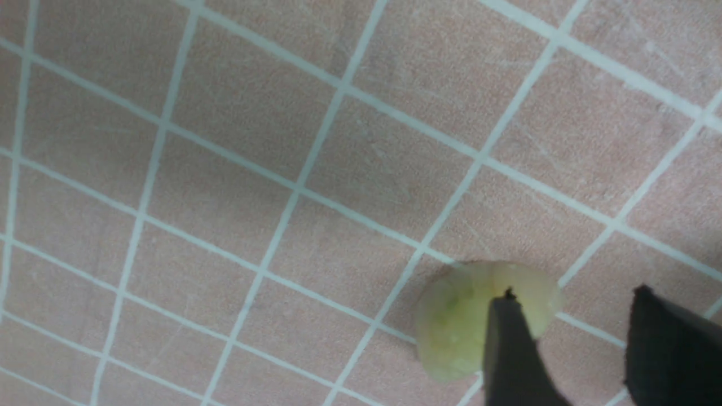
<question>camera to the spot at (426, 23) distance pls
Report lengths in centimeters. Roughly is fine.</question>
<answer>Somewhere near 15 cm.</answer>
<question>From the camera's point of view, which is nearer: the spot at (668, 357) or the spot at (619, 215)?</question>
<answer>That's the spot at (668, 357).</answer>
<question>I want to know how far the spot at (346, 383) is from the spot at (619, 215). Report lengths in centimeters. Roughly is fine.</question>
<answer>I get 13 cm.</answer>
<question>Looking at this photo, what's the depth of the spot at (346, 383) in centimeters? Roughly is fine.</question>
<answer>About 22 cm from the camera.</answer>
<question>I want to know how far the spot at (239, 312) is from the camera. Report lengths in centimeters. Roughly is fine.</question>
<answer>21 cm or so.</answer>
<question>the depth at the spot at (606, 345) in centimeters? Roughly is fine.</question>
<answer>Depth: 19 cm.</answer>
<question>Give me the range from the camera to the spot at (231, 206). Report lengths in centimeters. Roughly is fine.</question>
<answer>About 18 cm from the camera.</answer>
